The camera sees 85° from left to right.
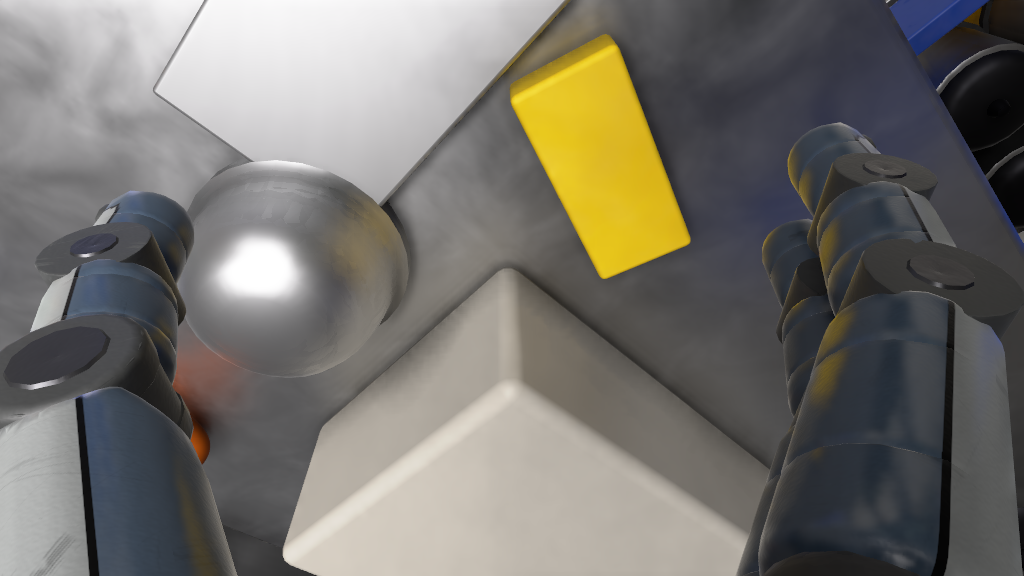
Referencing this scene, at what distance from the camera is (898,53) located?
305 mm

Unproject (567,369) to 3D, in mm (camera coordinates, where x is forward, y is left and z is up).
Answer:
(336, -33, -49)

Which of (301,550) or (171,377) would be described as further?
(301,550)

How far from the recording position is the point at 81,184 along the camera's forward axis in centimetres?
33.8

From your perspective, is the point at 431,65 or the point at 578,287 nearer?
the point at 431,65

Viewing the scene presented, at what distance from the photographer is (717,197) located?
35.4cm

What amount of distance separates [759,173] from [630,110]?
0.109 metres

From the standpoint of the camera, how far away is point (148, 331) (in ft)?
0.288

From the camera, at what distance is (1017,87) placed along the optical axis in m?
0.918

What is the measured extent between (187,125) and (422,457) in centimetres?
23.1

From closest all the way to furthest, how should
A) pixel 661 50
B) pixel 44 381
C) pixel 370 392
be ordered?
pixel 44 381 < pixel 661 50 < pixel 370 392

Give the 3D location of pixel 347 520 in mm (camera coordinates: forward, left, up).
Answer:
(346, 102, -144)

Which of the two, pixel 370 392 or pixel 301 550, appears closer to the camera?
pixel 301 550

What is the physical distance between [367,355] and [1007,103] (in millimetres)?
1108

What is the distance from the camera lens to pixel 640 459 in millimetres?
332

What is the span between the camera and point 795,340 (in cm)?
10.3

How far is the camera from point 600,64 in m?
0.276

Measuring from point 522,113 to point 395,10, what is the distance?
0.261 feet

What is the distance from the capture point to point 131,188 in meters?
0.341

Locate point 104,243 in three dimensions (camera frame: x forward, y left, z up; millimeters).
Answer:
(101, 74, 8)

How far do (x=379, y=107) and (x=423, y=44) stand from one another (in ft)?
0.137

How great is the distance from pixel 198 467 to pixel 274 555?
2.069 feet

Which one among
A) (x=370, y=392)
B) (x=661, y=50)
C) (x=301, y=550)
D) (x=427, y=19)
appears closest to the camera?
(x=427, y=19)
